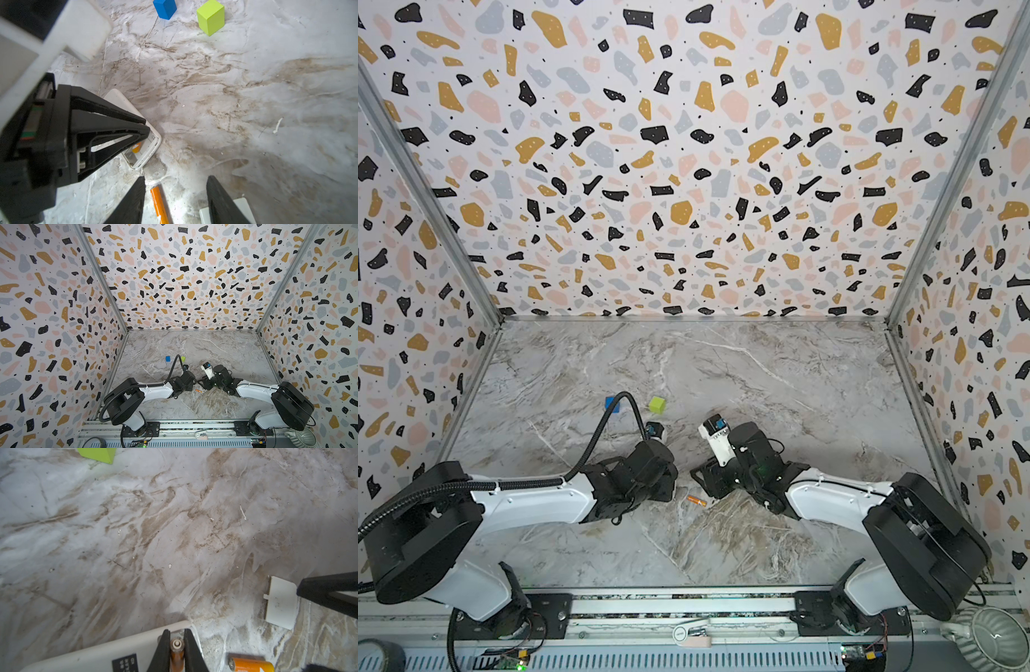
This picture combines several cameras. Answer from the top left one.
Measured left/right from the fingertips, the green cube at (211, 17) sits 2.1 inches right.
With the gripper as reference, the blue cube at (164, 8) sits to the left.
Depth-wise, along the approach, the blue cube at (164, 8) lies in front of the fingers by 9.2 inches.
Along where the gripper points, the separation between its tips and the green cube at (211, 17) is 6.2 inches.
